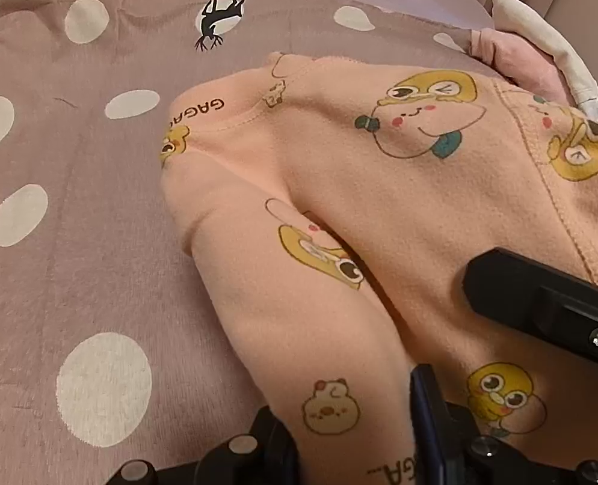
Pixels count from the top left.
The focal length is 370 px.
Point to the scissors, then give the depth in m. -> No scissors in this image.
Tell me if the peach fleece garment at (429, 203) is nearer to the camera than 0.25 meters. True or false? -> True.
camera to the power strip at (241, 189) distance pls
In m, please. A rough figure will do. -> Can't see any power strip.
